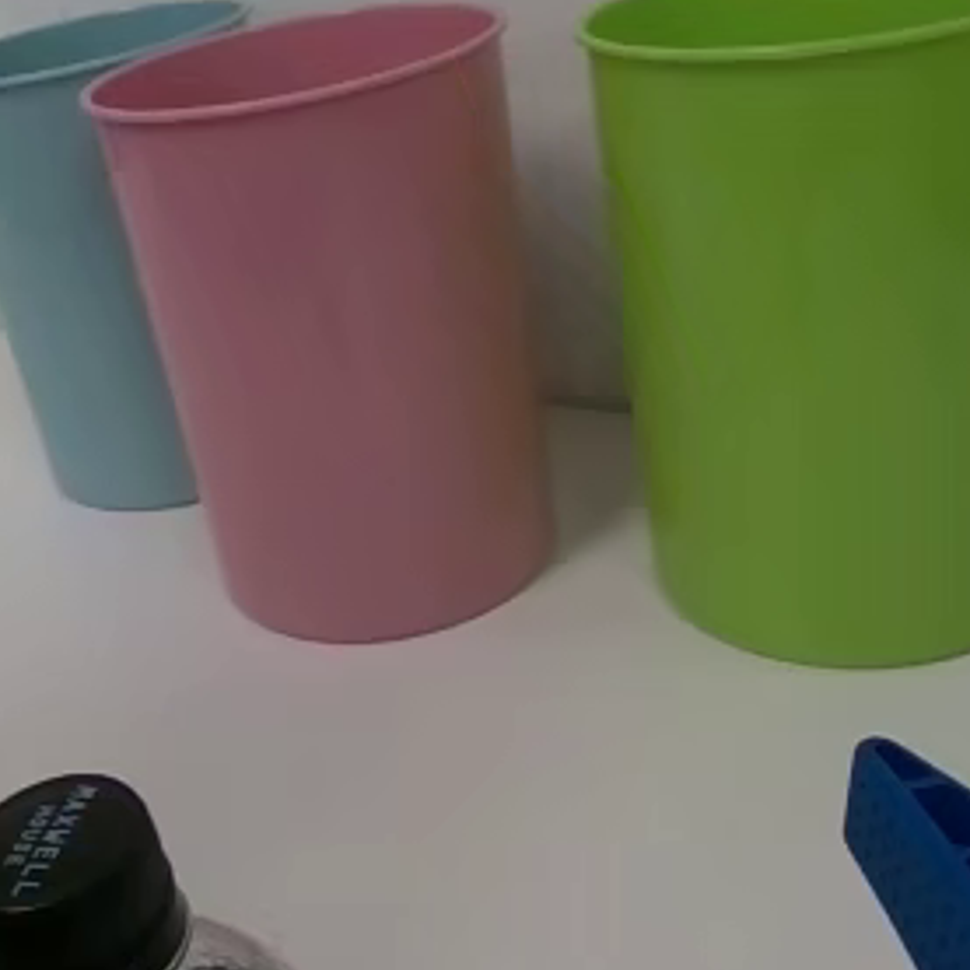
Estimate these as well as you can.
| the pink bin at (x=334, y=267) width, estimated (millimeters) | 141 |
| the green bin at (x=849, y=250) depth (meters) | 0.417 |
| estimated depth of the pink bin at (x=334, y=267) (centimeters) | 48.5 |
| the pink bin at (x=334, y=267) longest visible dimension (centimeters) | 26.6 |
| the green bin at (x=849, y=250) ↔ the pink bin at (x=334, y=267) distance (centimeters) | 17.0 |
